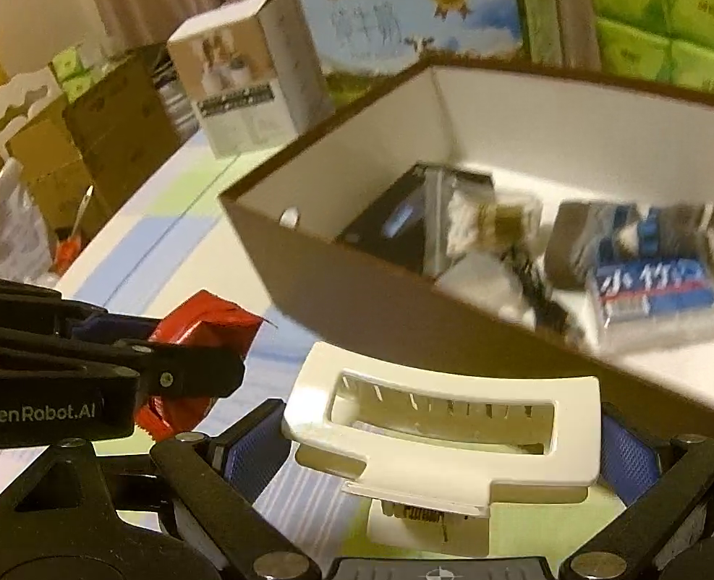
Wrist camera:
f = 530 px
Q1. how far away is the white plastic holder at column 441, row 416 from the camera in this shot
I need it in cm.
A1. It's about 13.2 centimetres away.

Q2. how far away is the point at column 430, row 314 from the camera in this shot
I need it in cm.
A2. It's about 25.9 centimetres away.

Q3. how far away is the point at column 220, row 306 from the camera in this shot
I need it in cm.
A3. It's about 20.9 centimetres away.

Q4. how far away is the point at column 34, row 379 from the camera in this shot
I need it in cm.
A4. It's about 11.3 centimetres away.

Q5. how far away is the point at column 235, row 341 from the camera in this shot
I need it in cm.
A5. It's about 20.7 centimetres away.

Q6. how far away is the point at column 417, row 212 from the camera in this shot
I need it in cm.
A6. It's about 41.1 centimetres away.

